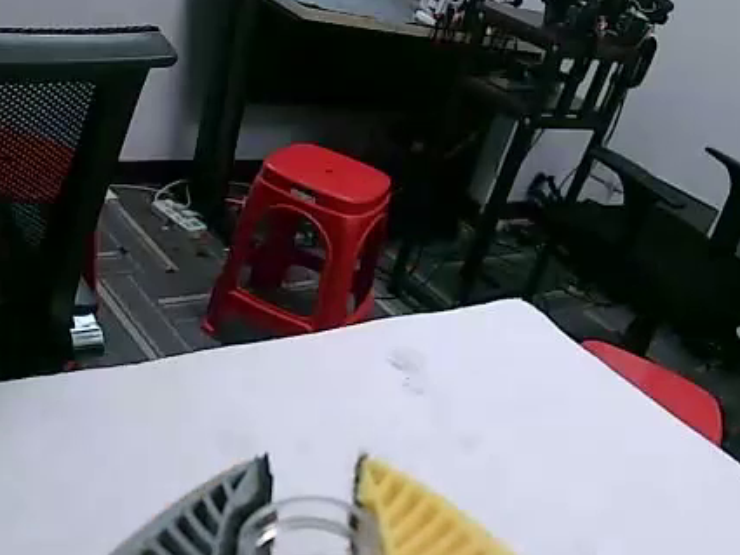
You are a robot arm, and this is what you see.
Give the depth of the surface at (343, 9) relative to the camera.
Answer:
2.14 m
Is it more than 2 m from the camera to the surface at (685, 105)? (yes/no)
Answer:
Yes
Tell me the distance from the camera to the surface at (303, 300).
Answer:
2.20 m
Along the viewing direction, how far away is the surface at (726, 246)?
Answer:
1.93 m
